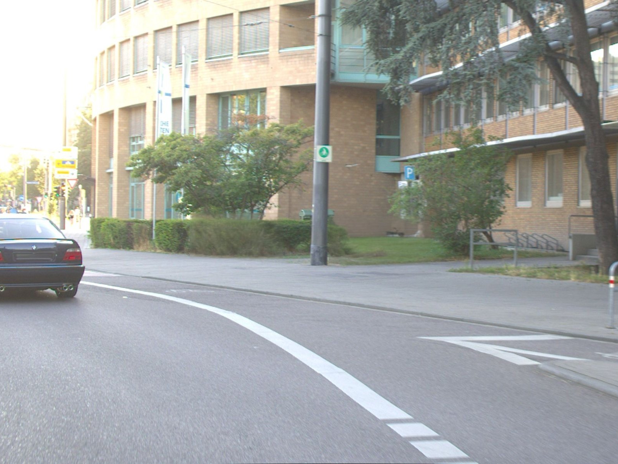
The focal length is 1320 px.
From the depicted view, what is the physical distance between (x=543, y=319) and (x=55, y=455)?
11066mm

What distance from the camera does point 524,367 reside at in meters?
12.3

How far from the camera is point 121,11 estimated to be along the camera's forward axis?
74175 mm

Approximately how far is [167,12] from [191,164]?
26.6 meters

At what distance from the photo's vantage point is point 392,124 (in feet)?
223

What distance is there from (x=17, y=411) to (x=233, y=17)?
52.5m

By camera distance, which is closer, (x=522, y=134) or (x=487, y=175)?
(x=487, y=175)

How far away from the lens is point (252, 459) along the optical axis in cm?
787

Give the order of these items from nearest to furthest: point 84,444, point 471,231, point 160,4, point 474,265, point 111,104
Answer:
point 84,444
point 474,265
point 471,231
point 160,4
point 111,104

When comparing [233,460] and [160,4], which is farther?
[160,4]

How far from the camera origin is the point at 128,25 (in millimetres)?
72118

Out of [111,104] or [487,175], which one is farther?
[111,104]

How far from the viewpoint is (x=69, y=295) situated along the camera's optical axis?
2226 centimetres

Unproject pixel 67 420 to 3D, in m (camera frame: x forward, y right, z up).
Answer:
(9.35, -1.70, -1.32)

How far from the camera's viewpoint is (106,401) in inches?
412

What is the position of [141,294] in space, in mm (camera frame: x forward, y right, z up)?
(22517, -2850, -1060)

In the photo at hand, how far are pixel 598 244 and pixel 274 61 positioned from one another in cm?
2725

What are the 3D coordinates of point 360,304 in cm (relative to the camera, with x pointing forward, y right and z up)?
(2040, 79, -112)

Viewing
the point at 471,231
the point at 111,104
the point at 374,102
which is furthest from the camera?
the point at 111,104

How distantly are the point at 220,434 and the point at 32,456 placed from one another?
4.23ft

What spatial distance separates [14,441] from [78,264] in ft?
41.3

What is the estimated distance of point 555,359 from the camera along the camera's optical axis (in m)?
13.1

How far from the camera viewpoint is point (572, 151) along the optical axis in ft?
142
